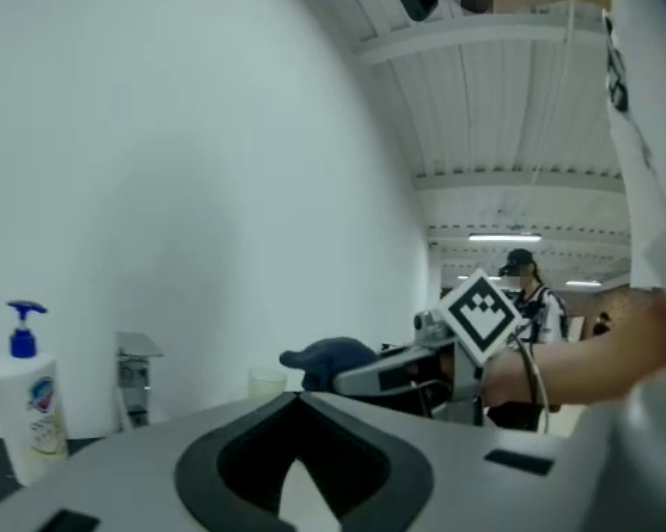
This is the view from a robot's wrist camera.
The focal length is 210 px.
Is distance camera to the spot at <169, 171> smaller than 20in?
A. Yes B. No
A. Yes
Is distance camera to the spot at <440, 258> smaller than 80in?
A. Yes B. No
B. No
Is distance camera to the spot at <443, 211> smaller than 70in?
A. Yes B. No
B. No
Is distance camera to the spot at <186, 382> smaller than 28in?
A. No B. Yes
B. Yes
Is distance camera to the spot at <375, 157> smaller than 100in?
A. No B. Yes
B. Yes
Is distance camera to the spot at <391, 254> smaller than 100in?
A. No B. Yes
B. Yes
